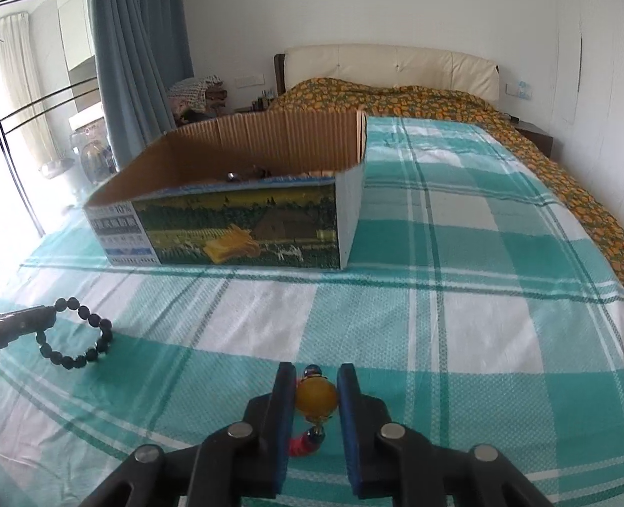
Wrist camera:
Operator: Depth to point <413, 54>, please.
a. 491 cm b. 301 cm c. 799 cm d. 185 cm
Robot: d
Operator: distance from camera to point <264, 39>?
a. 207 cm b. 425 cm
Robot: a
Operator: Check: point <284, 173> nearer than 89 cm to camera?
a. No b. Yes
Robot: b
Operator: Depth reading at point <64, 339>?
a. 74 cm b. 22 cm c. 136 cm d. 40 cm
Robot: b
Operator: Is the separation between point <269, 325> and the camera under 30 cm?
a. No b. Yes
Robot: b
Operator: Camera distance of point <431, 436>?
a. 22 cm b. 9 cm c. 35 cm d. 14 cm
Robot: d
